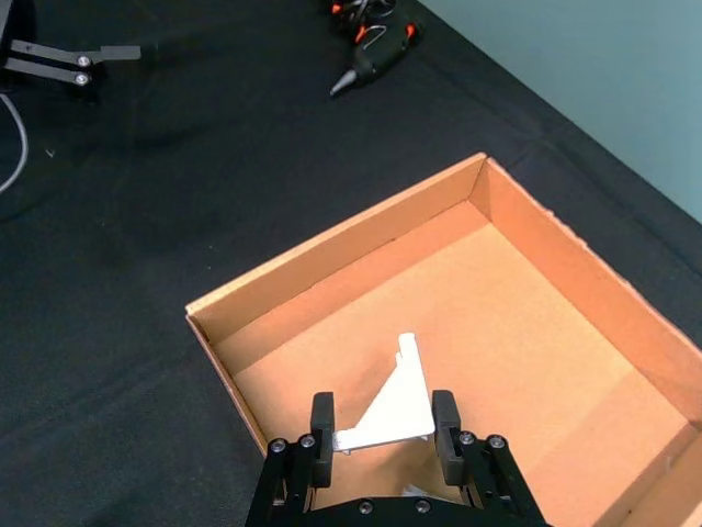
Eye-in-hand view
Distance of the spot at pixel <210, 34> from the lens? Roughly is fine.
roughly 15 in
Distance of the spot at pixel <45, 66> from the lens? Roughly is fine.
roughly 8 in
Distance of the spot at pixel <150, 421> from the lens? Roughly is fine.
roughly 8 in
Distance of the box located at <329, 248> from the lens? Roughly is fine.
roughly 9 in
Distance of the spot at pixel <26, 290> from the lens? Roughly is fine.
roughly 10 in
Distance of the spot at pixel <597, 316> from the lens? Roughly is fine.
roughly 10 in
